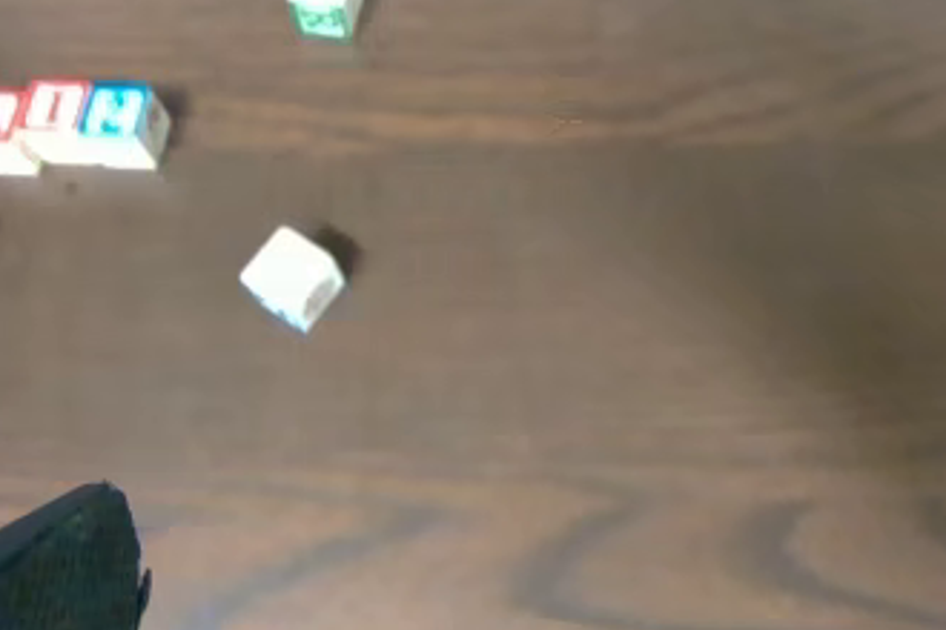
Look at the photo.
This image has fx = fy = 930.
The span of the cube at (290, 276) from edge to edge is 4 centimeters.
